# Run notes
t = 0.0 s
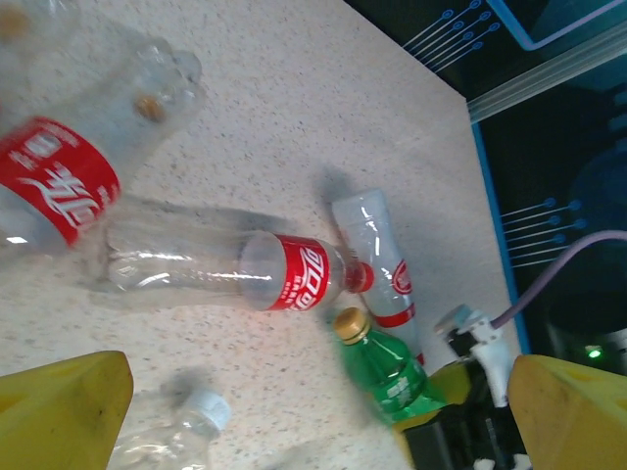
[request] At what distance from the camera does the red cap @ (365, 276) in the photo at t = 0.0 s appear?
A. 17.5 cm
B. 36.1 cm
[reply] B
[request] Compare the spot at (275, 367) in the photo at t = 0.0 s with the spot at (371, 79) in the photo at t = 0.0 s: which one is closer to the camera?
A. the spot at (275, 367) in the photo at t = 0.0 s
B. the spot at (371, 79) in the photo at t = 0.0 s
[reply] A
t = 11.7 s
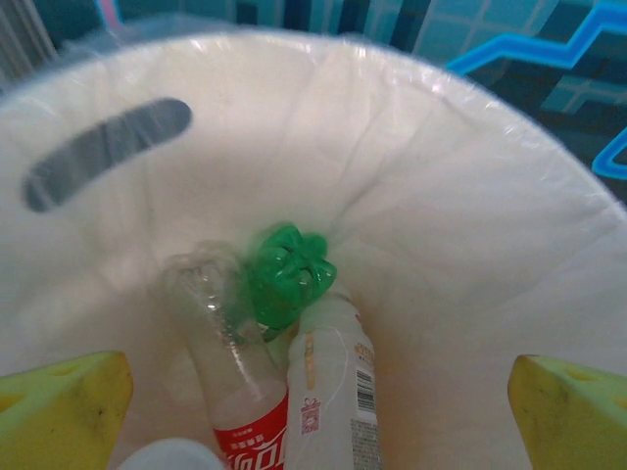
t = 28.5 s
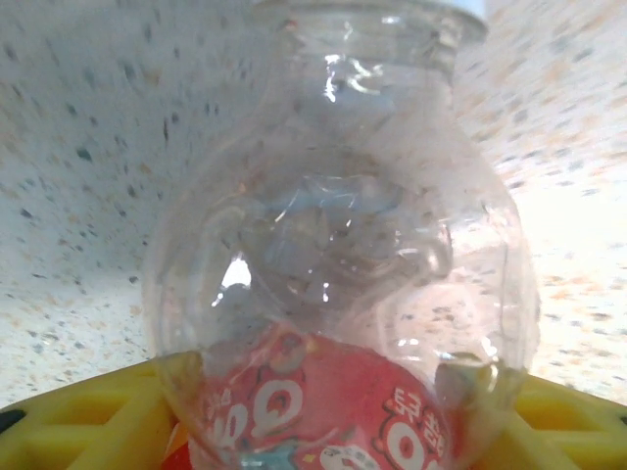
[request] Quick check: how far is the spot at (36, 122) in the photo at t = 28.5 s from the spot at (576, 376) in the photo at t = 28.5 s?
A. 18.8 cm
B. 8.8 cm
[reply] A
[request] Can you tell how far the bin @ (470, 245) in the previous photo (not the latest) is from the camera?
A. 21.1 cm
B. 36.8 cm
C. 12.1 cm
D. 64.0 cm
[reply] A
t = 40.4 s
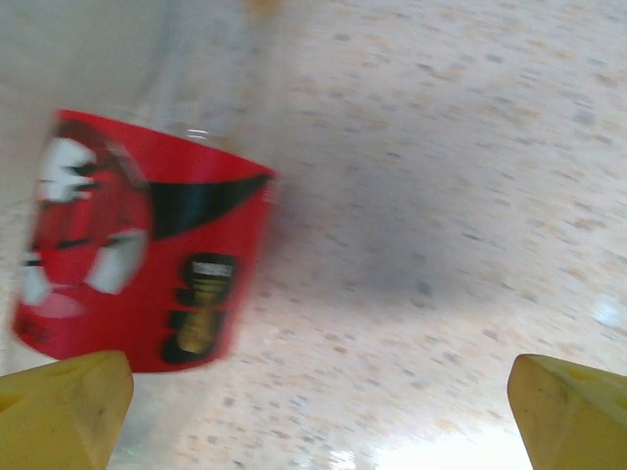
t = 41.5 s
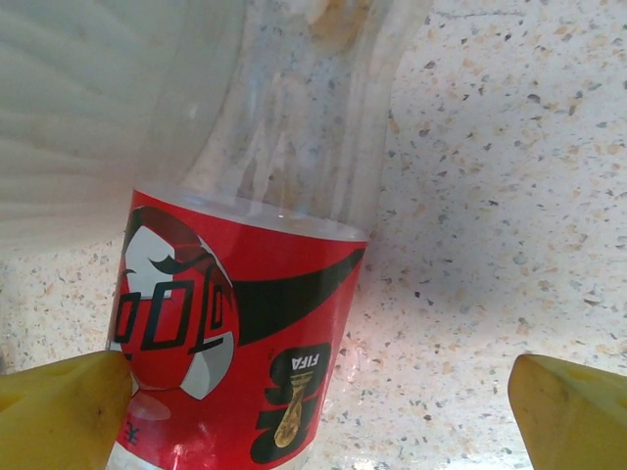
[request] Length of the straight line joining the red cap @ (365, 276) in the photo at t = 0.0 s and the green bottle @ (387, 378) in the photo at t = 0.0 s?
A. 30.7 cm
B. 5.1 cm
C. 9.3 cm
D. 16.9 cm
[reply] C
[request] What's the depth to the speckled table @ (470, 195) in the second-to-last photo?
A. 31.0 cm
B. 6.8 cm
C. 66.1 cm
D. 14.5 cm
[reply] D
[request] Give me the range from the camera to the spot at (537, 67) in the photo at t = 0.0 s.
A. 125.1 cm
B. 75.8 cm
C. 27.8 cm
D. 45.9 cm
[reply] B
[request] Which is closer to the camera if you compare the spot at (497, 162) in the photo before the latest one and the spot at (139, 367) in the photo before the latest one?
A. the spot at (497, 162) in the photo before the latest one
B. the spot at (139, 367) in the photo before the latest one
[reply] B
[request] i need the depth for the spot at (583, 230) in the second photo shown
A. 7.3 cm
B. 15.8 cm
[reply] B
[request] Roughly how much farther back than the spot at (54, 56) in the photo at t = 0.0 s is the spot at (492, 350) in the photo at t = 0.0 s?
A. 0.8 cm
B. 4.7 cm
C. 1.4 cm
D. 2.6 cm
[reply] B
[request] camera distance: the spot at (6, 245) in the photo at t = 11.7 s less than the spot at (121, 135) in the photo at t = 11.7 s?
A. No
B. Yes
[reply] B
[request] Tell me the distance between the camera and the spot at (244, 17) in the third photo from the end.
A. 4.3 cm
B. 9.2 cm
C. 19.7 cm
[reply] B
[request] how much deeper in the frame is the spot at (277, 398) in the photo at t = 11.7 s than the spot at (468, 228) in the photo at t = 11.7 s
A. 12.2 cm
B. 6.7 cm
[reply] B
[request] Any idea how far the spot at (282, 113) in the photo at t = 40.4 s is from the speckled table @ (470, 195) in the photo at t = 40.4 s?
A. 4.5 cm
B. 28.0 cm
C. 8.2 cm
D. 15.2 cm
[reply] C
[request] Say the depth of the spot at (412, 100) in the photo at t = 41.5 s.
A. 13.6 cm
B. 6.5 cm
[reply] A
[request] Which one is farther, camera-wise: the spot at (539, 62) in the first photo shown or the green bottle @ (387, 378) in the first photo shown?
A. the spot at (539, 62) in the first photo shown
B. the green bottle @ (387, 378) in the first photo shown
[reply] A
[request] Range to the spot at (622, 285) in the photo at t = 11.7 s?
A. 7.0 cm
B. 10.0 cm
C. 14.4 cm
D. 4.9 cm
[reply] C
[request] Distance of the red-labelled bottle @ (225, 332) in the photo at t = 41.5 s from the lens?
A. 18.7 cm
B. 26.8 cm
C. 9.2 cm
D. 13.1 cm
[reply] C
